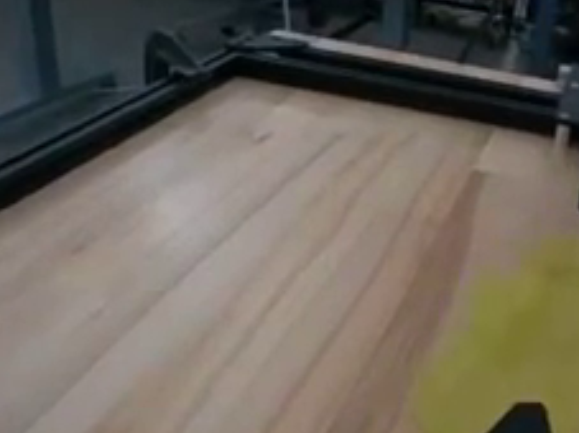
measured depth of pixel (388,370) - 15.9 in
pixel (501,352) vs pixel (409,222) farther - pixel (409,222)
farther target (pixel (534,426), pixel (167,304)) - pixel (167,304)
pixel (241,337) depth estimate - 17.0 in
